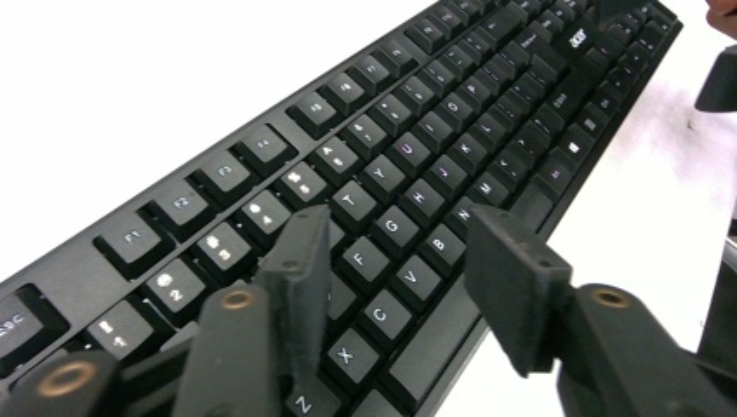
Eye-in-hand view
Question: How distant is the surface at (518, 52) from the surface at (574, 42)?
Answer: 5.3 cm

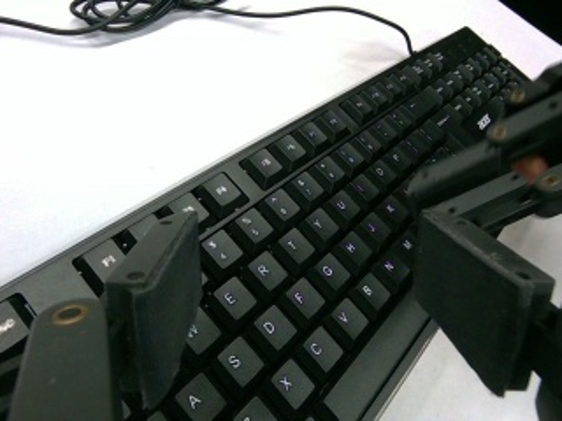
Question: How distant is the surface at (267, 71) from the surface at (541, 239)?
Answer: 22.1 cm

